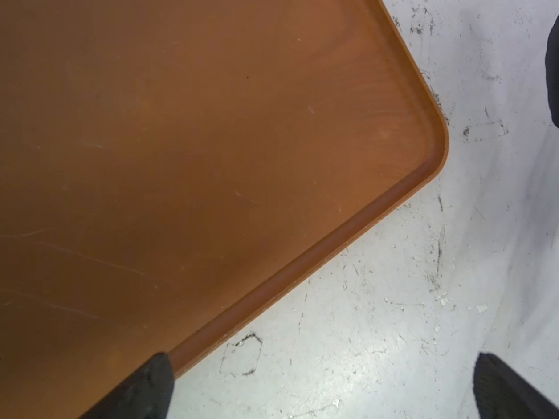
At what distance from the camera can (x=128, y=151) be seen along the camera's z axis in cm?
17.1

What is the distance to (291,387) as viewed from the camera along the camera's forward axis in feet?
0.580

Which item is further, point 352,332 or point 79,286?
point 352,332

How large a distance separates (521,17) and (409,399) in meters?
0.337

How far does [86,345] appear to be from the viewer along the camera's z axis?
0.521 feet

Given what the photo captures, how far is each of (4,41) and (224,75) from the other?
100mm

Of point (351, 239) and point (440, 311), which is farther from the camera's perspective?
point (440, 311)

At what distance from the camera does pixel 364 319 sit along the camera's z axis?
0.621 feet

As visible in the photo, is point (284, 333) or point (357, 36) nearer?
point (284, 333)

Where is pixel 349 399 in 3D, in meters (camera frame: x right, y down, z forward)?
(0.044, 0.108, 0.182)

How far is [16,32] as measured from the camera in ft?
0.547

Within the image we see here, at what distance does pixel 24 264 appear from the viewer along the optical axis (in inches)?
6.22

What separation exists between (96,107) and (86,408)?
13.6 cm

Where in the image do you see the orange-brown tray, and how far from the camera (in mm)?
(139, 122), 174 mm

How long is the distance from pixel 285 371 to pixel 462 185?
0.180 m

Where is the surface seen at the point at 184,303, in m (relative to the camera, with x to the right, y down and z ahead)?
(-0.047, 0.045, 0.168)

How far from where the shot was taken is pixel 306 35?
0.200 meters

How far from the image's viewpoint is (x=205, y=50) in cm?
18.5
